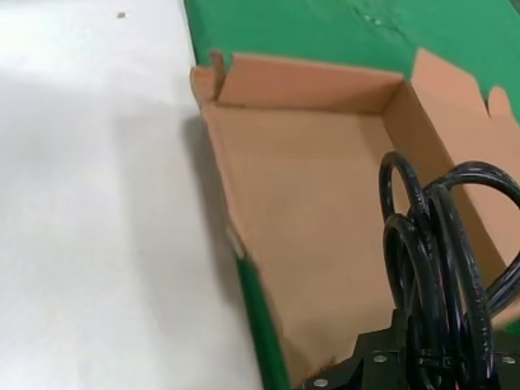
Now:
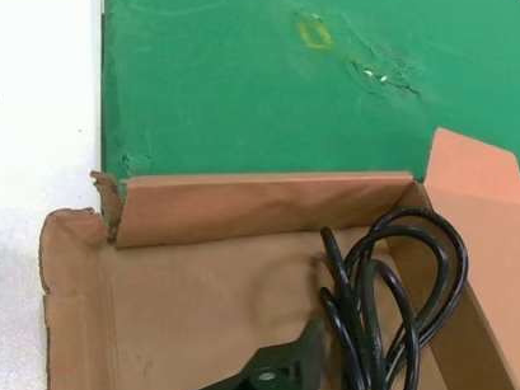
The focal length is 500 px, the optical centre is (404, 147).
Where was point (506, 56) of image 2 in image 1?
[473, 14]
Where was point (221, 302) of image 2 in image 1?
[283, 143]
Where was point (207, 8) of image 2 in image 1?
out of view
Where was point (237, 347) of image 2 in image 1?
[295, 168]
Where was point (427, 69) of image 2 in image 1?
[411, 18]
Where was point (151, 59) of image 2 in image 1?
out of view
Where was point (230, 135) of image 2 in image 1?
[275, 49]
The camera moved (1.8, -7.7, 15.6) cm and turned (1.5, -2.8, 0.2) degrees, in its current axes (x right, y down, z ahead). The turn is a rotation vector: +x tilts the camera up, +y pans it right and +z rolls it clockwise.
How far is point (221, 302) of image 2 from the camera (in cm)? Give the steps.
Match in image 1: (283, 143)
Lens distortion: small
Without the rotation = (283, 143) rotated by (-1.5, 2.8, -0.2) degrees = (309, 156)
Parallax in y = 156 - 302 = -146 px
Pixels from centre = 156 - 147 = 9 px
Depth = (focal length × move down - pixels from centre × move ahead) / parallax = (500 × (-7.7) - 9 × 15.6) / (-146) = (-3850 - 140.4) / (-146) = -3990.4 / (-146) = 27.3 cm
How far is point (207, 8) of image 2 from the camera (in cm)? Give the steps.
Match in image 1: out of view, so can't triangulate
Depth by eye ≈ 42.3 cm
